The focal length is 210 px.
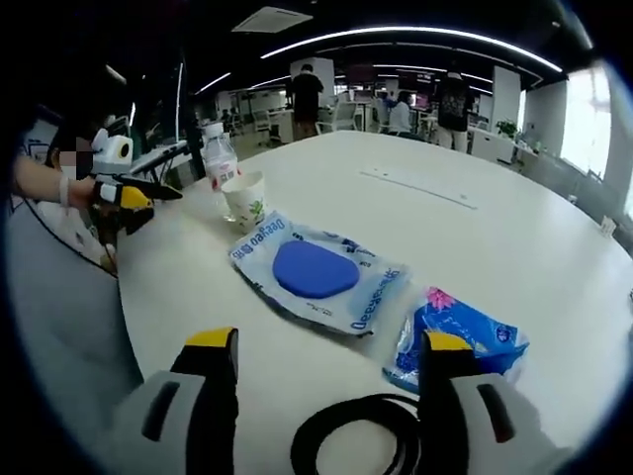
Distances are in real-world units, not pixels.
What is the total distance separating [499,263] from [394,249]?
0.176 metres

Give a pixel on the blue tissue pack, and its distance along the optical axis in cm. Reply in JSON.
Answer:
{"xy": [471, 322], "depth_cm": 16.9}

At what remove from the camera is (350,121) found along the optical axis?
9.254ft

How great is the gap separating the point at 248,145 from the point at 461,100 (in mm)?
3970

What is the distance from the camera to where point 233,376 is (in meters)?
0.078

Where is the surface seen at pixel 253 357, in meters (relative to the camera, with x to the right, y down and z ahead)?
(-0.067, 0.109, 0.166)

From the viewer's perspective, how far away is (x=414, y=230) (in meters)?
0.307

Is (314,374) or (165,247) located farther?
(165,247)

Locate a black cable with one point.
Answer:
(361, 440)

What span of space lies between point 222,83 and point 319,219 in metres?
5.889

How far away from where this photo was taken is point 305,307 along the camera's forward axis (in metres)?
0.198

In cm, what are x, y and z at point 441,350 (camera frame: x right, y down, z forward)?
(5.2, 4.9, 7.4)

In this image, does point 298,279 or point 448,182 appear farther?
point 448,182

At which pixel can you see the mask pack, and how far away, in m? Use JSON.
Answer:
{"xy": [318, 279], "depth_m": 0.225}

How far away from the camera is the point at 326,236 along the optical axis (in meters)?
0.290

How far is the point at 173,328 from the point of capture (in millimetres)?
183

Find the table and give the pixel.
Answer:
(514,209)

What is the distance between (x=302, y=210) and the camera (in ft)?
1.211

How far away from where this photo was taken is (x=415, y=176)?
1.582 ft

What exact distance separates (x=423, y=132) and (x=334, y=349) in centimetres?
340.8

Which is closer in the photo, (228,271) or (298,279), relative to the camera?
(298,279)
